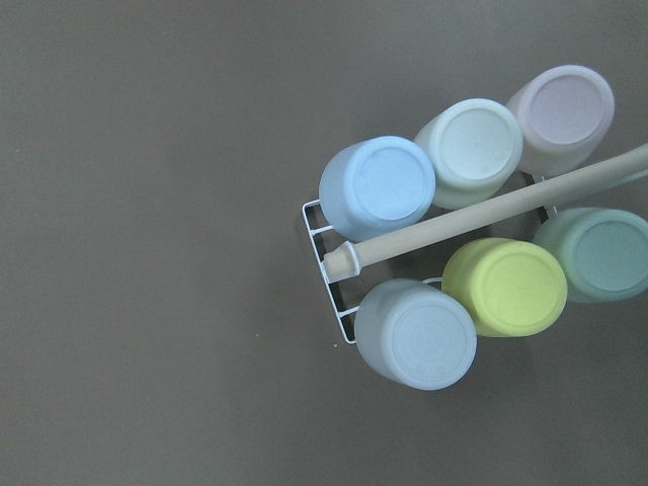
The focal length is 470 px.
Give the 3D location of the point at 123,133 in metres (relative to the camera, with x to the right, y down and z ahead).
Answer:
(-0.185, -0.104, 0.433)

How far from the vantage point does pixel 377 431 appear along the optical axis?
0.420 meters

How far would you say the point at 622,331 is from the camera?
0.449 metres

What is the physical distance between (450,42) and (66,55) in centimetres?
36.8

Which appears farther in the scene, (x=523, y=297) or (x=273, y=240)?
(x=273, y=240)

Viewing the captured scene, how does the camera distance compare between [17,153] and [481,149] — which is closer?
[481,149]

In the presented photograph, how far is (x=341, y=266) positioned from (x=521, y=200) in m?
0.112

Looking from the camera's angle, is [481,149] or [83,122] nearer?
[481,149]

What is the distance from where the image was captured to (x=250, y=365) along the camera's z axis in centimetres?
41.8

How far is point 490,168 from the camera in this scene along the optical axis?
29.1 centimetres

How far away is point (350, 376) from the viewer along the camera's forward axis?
42.3cm

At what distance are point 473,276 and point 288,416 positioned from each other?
218mm

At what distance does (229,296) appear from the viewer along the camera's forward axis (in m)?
0.423

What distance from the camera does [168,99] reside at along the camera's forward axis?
440 millimetres

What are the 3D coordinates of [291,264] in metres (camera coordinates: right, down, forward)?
(-0.031, 0.017, 0.431)

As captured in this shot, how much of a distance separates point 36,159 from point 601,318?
1.789 ft

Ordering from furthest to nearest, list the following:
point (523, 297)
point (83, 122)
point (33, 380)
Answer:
point (83, 122) > point (33, 380) > point (523, 297)

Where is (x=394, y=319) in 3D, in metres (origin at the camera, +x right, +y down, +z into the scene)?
(0.041, 0.043, 0.277)

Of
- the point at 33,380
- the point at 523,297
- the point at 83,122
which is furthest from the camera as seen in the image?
the point at 83,122

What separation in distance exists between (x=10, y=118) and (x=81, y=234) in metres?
0.126

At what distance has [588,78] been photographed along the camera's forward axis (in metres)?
0.296

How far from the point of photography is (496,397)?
43.2 centimetres

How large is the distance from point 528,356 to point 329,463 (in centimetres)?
20.6
